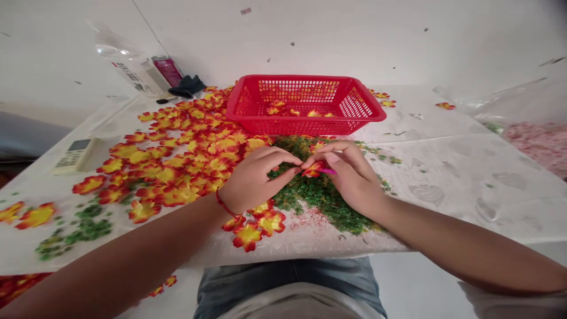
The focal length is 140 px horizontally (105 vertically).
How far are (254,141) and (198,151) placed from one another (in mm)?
140

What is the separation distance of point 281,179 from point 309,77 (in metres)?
0.411

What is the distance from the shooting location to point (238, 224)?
239 mm

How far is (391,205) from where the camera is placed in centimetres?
19.0

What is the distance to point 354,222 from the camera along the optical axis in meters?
0.247

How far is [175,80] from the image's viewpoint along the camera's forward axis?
1.546 ft

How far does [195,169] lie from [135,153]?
0.164 metres

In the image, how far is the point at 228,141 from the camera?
293mm

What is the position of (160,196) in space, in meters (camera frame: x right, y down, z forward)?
(-0.230, 0.095, 0.264)

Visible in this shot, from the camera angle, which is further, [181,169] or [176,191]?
[181,169]

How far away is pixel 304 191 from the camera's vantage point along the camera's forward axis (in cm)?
27.6

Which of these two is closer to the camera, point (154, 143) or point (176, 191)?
point (176, 191)

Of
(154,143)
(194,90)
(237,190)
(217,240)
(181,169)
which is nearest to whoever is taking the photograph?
(237,190)

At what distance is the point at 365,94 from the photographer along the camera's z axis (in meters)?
0.343

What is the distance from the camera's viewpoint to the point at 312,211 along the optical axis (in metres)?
0.263

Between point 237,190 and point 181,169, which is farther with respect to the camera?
point 181,169

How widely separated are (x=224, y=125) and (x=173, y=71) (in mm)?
353

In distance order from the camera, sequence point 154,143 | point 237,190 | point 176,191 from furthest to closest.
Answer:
1. point 154,143
2. point 176,191
3. point 237,190

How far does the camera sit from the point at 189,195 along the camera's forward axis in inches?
10.57

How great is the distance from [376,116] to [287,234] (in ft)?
1.166

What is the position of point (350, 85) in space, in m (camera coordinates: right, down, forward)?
(0.202, -0.285, 0.407)

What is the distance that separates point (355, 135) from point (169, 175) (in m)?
0.466

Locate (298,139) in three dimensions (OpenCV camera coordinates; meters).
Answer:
(0.042, -0.062, 0.345)
